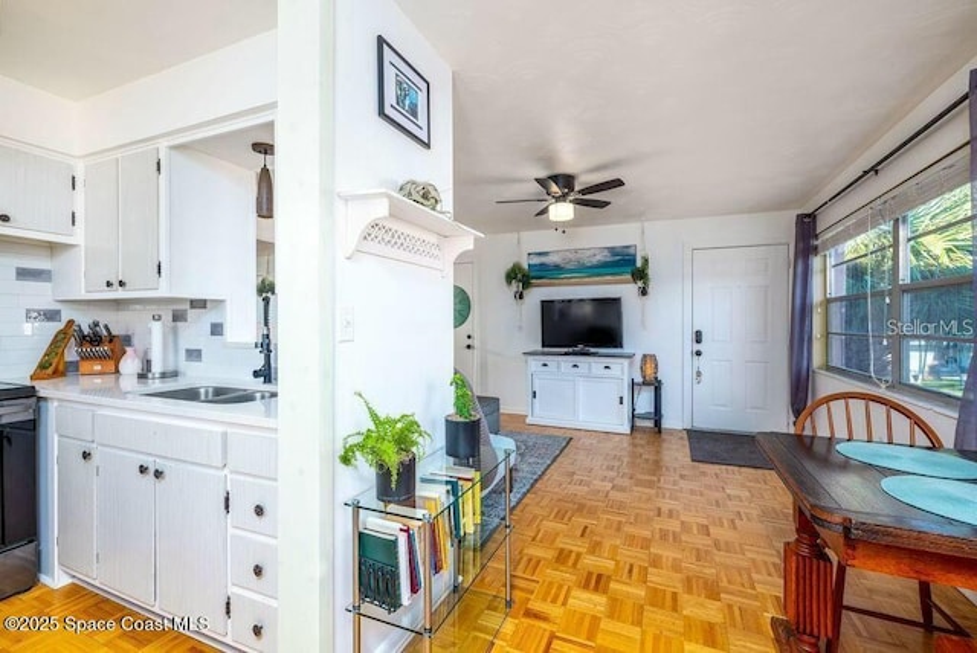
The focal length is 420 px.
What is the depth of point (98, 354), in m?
2.373
